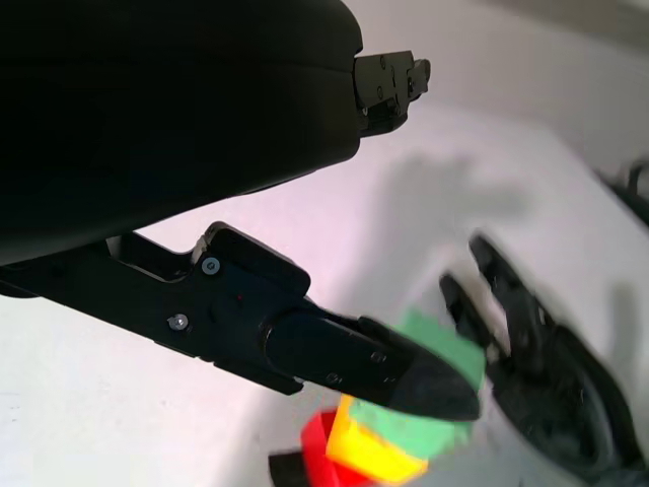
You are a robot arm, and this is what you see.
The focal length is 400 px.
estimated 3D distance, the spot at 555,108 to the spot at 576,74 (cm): 5.7
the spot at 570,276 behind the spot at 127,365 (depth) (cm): 22.9
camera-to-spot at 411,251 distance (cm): 44.2
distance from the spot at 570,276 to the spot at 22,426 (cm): 57.7
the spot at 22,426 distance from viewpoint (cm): 24.4
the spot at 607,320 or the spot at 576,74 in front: spot at 607,320
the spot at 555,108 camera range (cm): 67.6
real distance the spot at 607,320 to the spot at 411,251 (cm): 26.8
